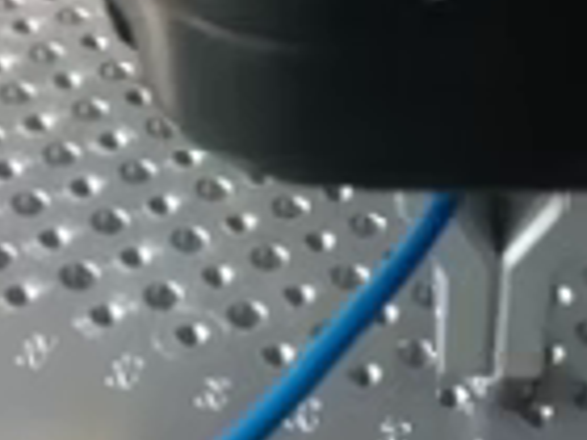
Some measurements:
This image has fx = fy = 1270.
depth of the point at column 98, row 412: 27 cm
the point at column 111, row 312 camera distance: 29 cm
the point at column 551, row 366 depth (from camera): 29 cm
